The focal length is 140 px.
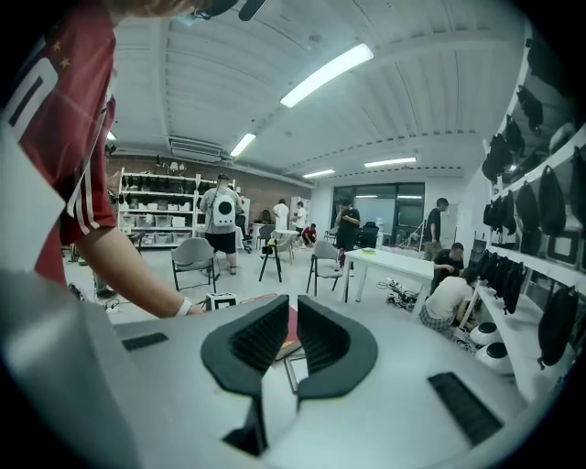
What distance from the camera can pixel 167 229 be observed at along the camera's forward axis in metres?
2.693

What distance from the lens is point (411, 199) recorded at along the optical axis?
11.498 ft

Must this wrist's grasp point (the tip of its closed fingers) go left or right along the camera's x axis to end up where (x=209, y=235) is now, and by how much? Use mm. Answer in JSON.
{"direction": "left", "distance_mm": 1328}

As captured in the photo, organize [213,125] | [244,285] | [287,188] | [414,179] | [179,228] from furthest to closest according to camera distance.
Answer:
[287,188] > [414,179] > [179,228] > [213,125] > [244,285]

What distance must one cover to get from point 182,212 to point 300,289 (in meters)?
3.282

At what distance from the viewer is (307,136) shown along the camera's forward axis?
2752mm

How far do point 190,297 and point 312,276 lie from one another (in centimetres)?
198.1

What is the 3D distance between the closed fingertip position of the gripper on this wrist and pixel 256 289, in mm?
2054

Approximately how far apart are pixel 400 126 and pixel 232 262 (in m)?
3.931

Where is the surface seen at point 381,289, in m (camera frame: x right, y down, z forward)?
(1.519, 1.037, 2.012)

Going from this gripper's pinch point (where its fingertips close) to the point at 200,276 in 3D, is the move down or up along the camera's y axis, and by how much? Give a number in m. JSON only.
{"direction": "down", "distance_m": 0.727}

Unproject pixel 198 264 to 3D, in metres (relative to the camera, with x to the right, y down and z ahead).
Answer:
(-1.136, 0.433, 1.451)

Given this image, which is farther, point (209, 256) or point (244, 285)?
point (244, 285)

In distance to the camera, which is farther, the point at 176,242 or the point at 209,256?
the point at 176,242

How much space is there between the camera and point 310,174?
4.491 metres

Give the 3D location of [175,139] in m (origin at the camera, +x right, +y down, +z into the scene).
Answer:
(-2.814, -2.135, 2.368)

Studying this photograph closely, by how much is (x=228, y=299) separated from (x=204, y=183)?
3915 mm

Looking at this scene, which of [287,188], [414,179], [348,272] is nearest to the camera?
[348,272]

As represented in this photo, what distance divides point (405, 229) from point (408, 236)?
0.869 ft

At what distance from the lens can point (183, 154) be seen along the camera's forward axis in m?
2.936

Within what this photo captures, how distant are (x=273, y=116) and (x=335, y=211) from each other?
13.586 ft

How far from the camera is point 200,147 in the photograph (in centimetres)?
289.0

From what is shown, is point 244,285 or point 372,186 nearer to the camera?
point 244,285

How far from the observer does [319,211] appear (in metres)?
5.579

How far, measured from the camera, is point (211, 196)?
196.7cm

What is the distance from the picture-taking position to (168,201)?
2862 mm

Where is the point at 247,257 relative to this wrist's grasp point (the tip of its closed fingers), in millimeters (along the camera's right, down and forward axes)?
(-1085, 665, 3131)
